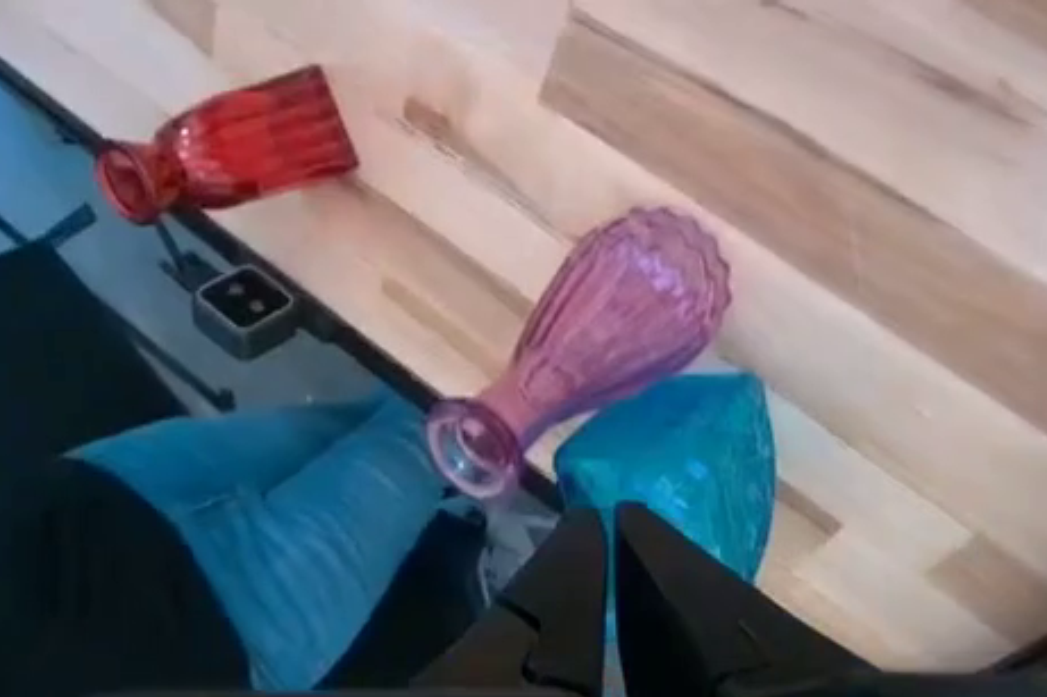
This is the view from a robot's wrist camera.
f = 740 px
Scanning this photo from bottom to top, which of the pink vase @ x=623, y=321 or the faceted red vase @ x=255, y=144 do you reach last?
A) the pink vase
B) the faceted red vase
B

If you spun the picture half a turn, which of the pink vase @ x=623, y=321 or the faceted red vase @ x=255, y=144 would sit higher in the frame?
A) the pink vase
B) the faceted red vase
A

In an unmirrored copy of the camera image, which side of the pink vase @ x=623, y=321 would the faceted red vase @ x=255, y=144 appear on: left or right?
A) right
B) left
B

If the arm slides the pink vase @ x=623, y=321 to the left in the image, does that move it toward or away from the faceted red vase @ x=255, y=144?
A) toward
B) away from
A

